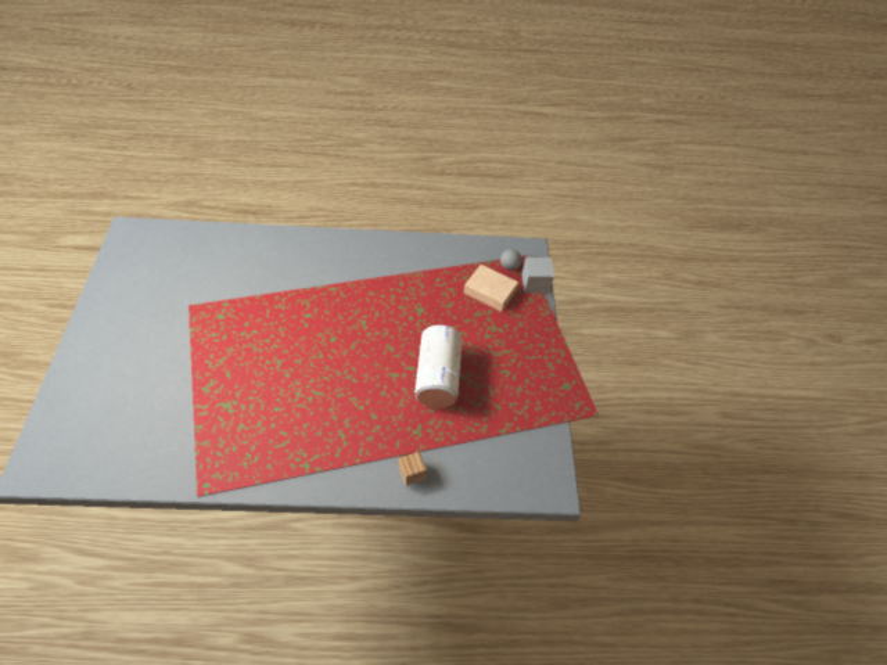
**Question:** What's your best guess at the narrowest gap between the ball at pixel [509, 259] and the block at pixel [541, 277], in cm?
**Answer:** 0.9 cm

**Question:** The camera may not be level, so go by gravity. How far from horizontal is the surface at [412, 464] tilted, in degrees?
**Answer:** 1 deg

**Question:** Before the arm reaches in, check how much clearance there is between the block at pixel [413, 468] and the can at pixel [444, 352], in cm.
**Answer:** 9.0 cm

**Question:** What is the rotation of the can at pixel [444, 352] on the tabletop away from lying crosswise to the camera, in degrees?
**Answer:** 86 deg

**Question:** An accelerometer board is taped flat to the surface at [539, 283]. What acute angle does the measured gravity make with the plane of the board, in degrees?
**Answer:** 2 deg

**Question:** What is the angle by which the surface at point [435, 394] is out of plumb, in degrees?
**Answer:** 2 deg

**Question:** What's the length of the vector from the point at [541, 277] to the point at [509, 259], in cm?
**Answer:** 7.3 cm

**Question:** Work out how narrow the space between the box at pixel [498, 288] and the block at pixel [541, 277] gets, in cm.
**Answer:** 1.4 cm

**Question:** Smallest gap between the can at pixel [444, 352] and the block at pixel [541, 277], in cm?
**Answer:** 18.1 cm

